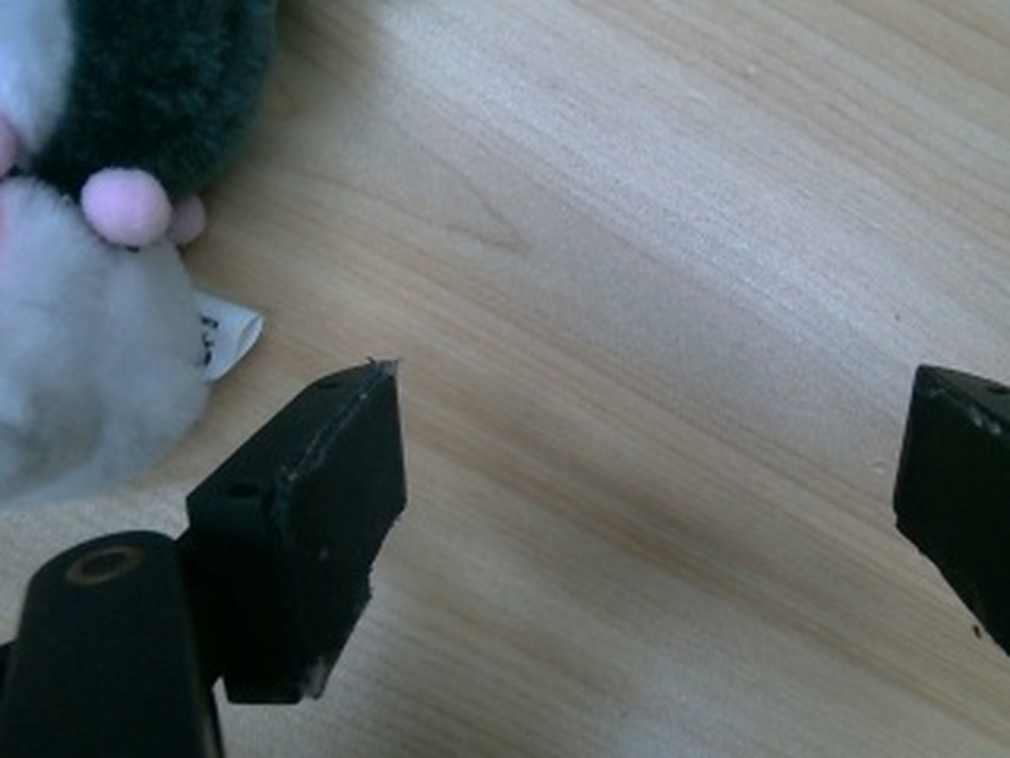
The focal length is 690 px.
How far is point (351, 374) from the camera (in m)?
0.088
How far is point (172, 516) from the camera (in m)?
0.120
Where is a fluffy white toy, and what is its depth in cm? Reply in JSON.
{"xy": [64, 386], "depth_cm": 8.5}
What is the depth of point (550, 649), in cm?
12.9
